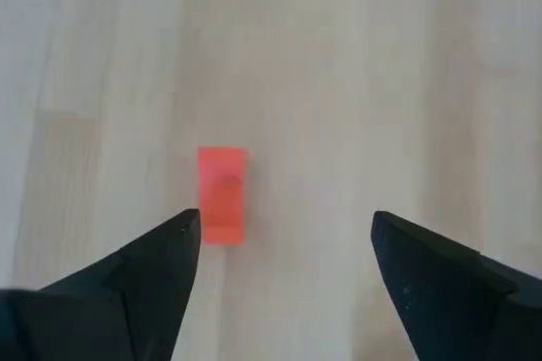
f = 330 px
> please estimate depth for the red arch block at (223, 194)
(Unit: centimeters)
It's about 20.8 centimeters away.
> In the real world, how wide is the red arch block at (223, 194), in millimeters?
About 28 millimeters.
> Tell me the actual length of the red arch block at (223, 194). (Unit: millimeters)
I'd put the red arch block at (223, 194) at 62 millimeters.
